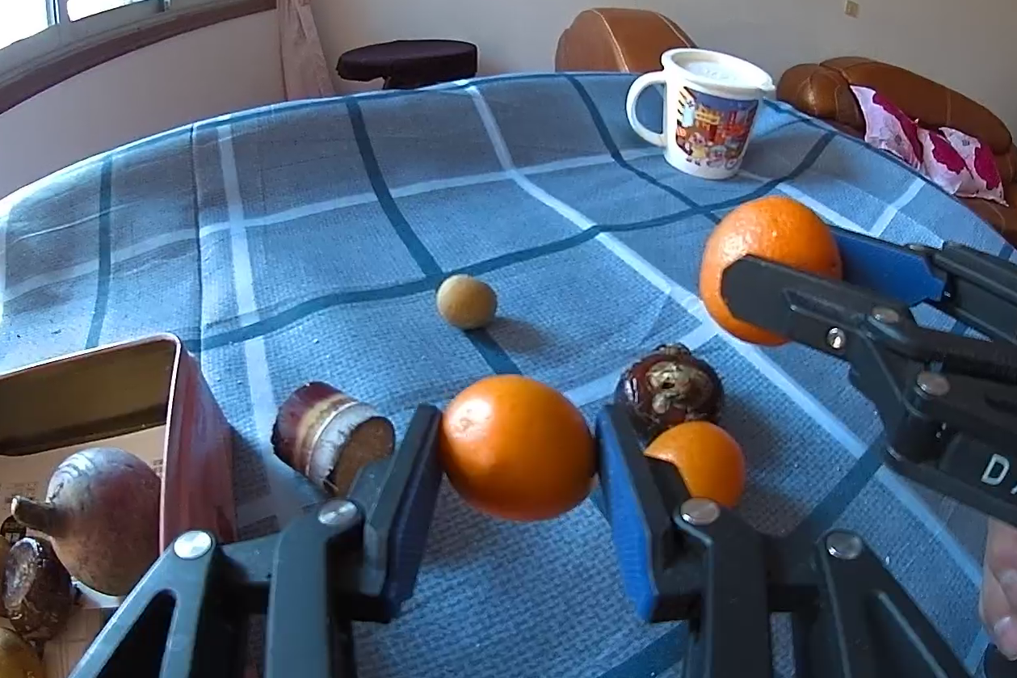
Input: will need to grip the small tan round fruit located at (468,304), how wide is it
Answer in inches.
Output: around 1.1 inches
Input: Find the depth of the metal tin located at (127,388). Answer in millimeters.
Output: around 152 millimeters
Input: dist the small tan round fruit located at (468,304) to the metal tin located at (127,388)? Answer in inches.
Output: around 6.2 inches
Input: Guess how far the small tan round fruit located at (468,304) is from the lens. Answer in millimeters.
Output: around 225 millimeters
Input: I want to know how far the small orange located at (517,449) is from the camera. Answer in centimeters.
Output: around 10.1 centimeters
